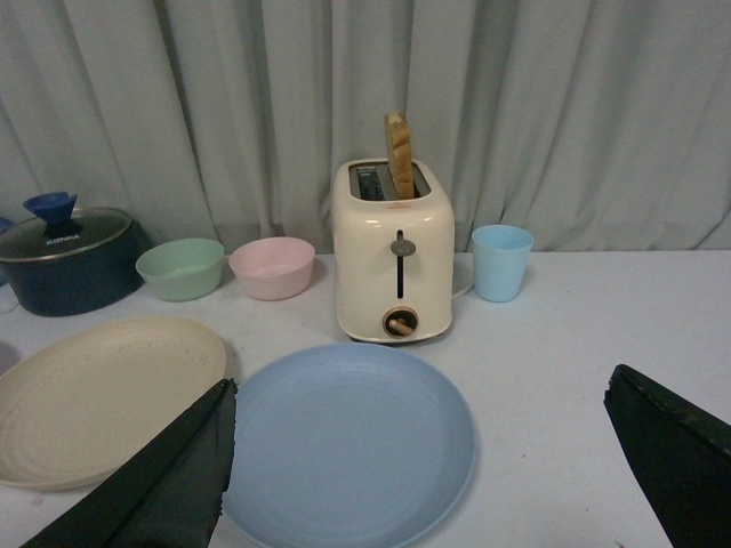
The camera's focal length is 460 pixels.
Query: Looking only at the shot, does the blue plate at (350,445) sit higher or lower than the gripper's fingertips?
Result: Lower
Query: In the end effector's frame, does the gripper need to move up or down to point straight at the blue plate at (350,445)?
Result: Down
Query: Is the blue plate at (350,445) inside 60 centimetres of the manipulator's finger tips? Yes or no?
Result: Yes
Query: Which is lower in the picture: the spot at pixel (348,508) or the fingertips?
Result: The spot at pixel (348,508)
